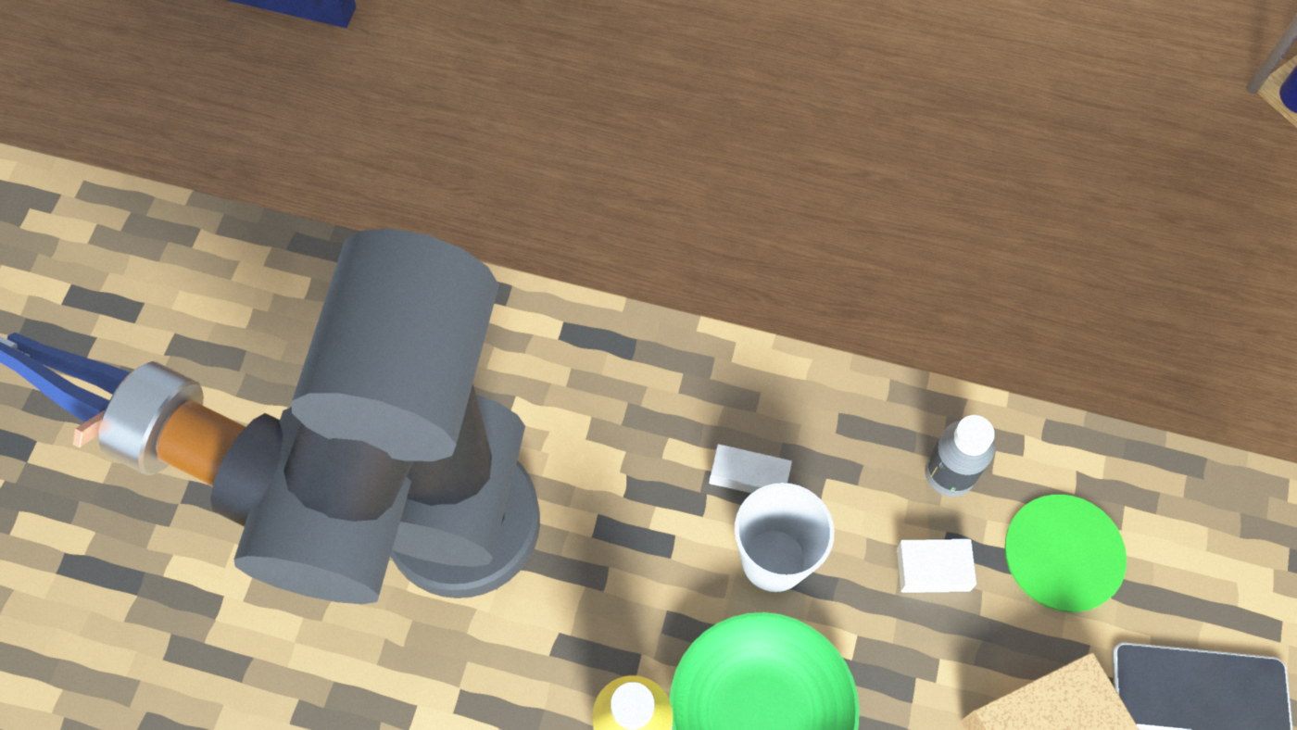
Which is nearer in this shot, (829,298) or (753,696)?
(753,696)

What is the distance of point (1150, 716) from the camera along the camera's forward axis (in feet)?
3.62

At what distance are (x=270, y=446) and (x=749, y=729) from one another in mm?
451

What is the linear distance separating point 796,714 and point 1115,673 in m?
0.27

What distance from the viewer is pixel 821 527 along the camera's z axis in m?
1.11

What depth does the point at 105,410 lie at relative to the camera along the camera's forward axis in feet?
3.06

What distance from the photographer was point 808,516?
3.683ft

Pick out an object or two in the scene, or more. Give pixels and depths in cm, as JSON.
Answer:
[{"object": "coaster", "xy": [1065, 553], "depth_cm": 116.5}, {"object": "phone", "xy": [1201, 688], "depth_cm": 111.5}]

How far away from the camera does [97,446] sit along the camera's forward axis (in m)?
1.20

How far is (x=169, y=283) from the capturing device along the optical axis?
1.27 metres

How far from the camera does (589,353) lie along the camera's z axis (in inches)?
48.87

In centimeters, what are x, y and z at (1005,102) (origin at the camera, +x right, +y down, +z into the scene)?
(56.4, -41.4, 214.0)

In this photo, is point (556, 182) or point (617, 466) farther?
point (556, 182)

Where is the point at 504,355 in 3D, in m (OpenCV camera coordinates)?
(-0.132, -0.009, 1.240)

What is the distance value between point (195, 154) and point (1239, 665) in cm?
162.9

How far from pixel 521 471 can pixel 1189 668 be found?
1.903 feet

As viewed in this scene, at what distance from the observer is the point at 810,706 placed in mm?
1109

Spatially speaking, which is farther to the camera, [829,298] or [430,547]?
[829,298]
